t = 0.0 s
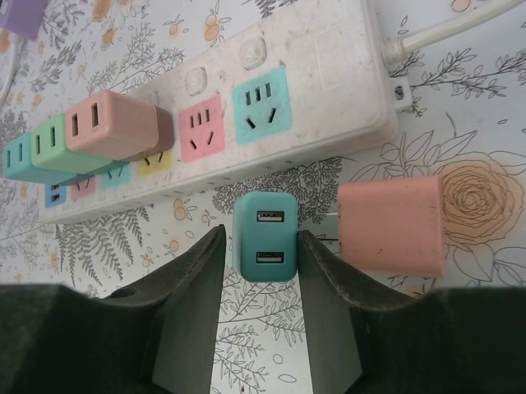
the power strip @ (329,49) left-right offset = right by 3 centimeters
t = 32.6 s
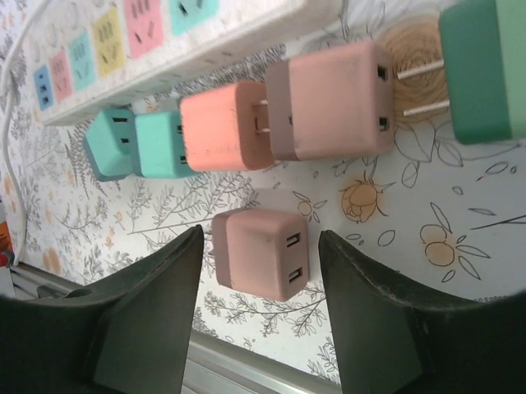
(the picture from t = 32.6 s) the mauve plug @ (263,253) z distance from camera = 15 centimeters
